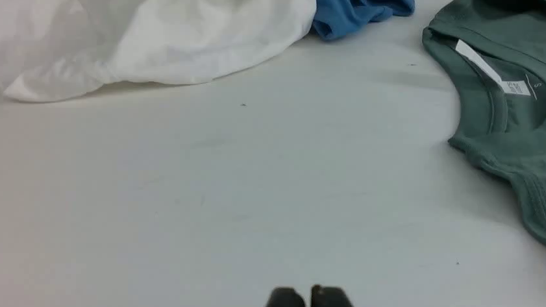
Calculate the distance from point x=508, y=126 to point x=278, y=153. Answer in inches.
Approximately 6 inches.
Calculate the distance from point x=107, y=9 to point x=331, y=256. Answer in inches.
Approximately 10 inches.
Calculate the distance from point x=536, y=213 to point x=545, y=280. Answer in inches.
Approximately 2 inches.
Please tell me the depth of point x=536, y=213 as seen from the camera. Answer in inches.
Approximately 13 inches.
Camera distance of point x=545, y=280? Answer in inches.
Approximately 11 inches.
